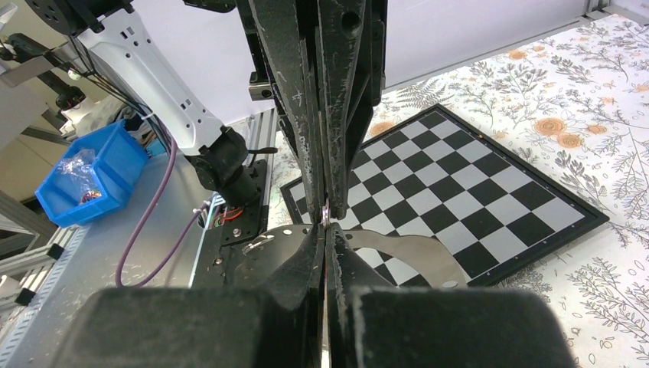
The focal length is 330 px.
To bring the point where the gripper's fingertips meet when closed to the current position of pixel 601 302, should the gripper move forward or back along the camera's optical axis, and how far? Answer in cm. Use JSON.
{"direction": "forward", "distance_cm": 16.7}

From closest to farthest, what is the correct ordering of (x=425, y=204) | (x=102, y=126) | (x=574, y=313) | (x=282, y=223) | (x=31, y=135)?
(x=574, y=313), (x=425, y=204), (x=282, y=223), (x=102, y=126), (x=31, y=135)

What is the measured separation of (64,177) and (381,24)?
869 mm

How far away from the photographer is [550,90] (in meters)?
0.537

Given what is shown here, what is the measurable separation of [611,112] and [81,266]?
0.954 metres

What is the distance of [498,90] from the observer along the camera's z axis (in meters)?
0.583

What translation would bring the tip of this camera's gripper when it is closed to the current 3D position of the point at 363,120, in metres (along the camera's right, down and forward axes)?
(0.020, -0.055, 0.031)

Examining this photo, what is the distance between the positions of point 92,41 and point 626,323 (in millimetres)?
625

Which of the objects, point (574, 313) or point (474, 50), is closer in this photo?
point (574, 313)

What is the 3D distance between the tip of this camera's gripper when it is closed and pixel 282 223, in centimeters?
40.1

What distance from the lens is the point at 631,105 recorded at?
0.461 m

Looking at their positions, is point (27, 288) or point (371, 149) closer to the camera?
point (371, 149)

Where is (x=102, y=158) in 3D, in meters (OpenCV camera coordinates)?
(-0.498, -0.065, 0.724)

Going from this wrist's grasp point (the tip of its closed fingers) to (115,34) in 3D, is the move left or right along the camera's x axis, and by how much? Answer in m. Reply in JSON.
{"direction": "left", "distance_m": 0.249}

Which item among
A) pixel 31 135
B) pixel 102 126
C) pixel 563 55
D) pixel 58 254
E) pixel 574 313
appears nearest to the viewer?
pixel 574 313

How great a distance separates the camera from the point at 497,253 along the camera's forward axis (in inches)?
14.34

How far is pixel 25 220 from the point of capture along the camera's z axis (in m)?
1.917

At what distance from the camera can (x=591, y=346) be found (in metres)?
0.296

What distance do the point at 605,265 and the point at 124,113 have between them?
1033mm

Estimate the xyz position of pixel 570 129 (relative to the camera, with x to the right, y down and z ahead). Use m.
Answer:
(0.348, -0.083, 0.469)

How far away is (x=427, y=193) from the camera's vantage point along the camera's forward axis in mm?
454

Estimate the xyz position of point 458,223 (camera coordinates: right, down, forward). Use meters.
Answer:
(0.160, 0.044, 0.406)

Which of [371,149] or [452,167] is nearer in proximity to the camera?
[452,167]

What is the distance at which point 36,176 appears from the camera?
8.231ft

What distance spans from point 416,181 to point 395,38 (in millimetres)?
411

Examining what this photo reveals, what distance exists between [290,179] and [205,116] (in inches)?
7.47

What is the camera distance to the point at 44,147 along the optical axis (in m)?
2.404
